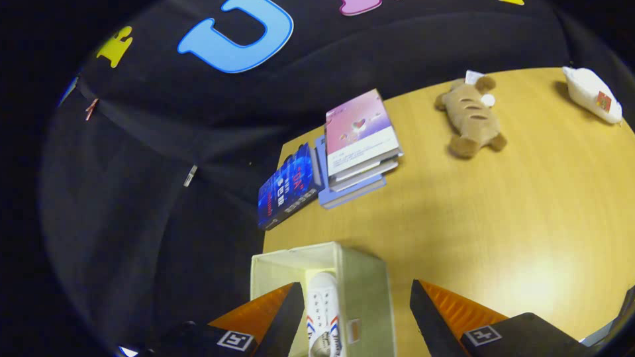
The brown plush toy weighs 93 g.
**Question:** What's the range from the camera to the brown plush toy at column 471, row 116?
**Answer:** About 13.4 in

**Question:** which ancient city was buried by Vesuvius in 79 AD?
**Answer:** Pompeii was buried by the eruption of Vesuvius in 79 AD.

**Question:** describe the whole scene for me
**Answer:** A wood-colored table stands against black material decorated with bright cutouts, including a blue U shape. Books, a soft toy, a white item and an open pale box sit on the table. Two orange and black gripper fingers reach in from the bottom edge.

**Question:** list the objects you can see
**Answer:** Books, a brown plush toy, a pale open box with a white item inside, a white item at the right, a wooden table and colorful cutouts on black material.

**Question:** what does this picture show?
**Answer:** A gripper's view of a wooden table with books, a plush toy and an open box on it, against a black backdrop.

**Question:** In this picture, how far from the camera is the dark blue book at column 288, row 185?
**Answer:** About 24.0 in

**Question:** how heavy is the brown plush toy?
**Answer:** The brown plush toy weighs 93 g.

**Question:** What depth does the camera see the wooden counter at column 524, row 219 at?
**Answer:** About 9.2 in

